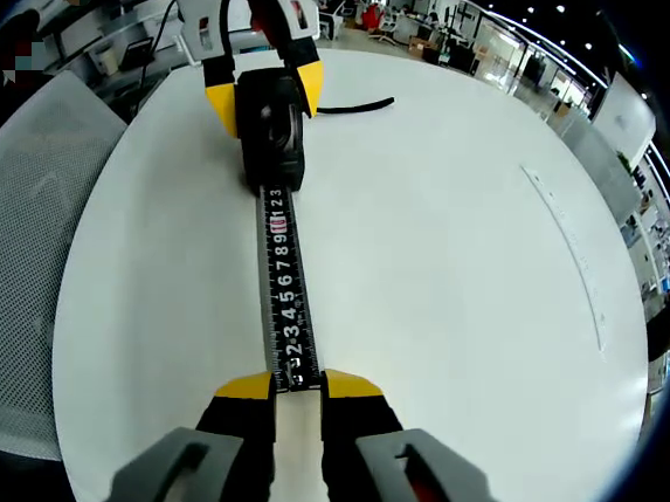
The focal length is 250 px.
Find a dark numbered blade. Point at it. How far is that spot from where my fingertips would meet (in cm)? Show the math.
Where the fingertips would meet: at (309, 369), depth ~ 12.5 cm
Dark numbered blade: at (296, 371), depth ~ 11.2 cm
Forward = object depth - fingertip depth = 11.2 - 12.5 = -1.3 cm
Right of the fingertips ~ -0.7 cm
Down from the fingertips ~ -0.5 cm
Straight-line distance = sqrt(forward**2 + right**2 + down**2) = sqrt((-1.3)**2 + (-0.7)**2 + (-0.5)**2) = 1.6 cm
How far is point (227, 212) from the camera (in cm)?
18.4
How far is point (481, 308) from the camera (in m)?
0.148
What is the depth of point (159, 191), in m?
0.196
